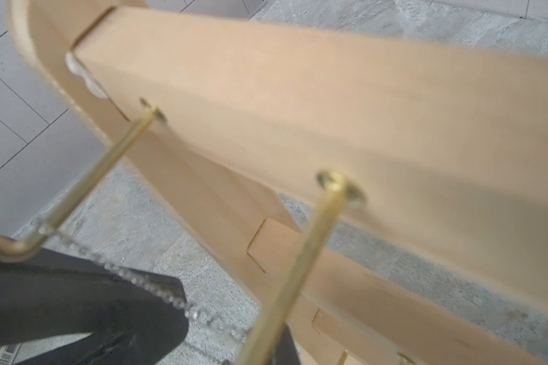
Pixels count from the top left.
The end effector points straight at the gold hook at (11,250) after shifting 40 millimeters left and 46 millimeters up.
